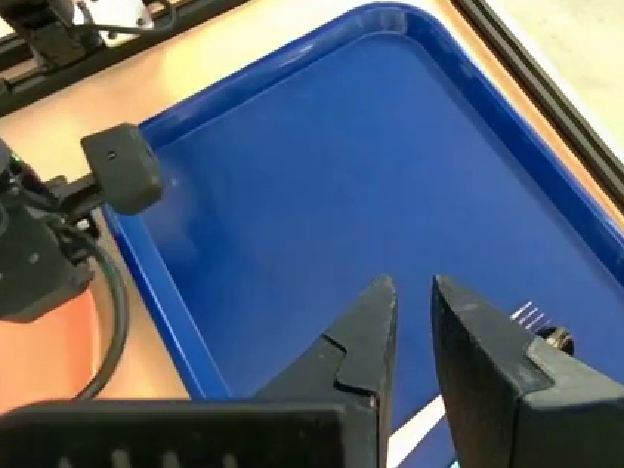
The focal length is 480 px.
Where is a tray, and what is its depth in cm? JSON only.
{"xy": [358, 168], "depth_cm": 46.2}
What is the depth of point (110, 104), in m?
0.502
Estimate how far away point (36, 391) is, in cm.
40.5
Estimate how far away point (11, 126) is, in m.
0.497
